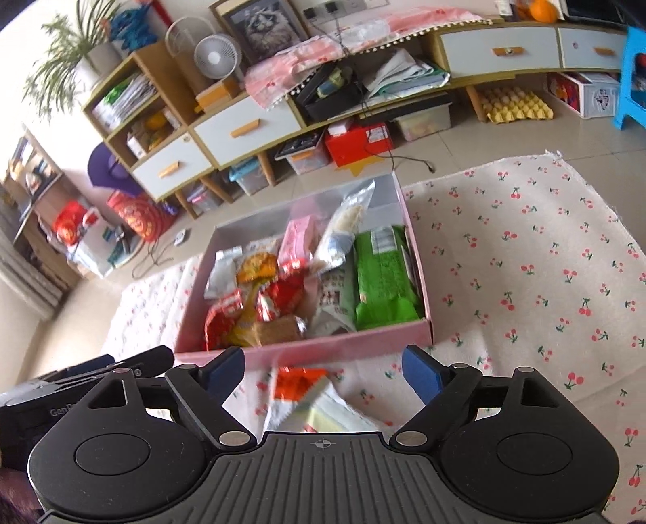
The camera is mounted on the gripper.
Comparing the point at x=457, y=244 with the point at x=118, y=288, the object at greater depth is the point at x=118, y=288.
Subtracting the depth of the point at x=404, y=83 from that of the point at x=357, y=159 gives 9.3 in.
The camera's distance to the point at x=239, y=139 is greater than its distance to the point at x=335, y=206 by 24.5 in.
Measured in 3D, the distance from the point at x=457, y=244 to the point at x=335, y=206 is 6.0 in.
The point at x=64, y=283 appears at a camera distance of 69.0 in.
The direct distance between the point at x=239, y=139 and the point at x=118, y=288 works out to 40.9 in.
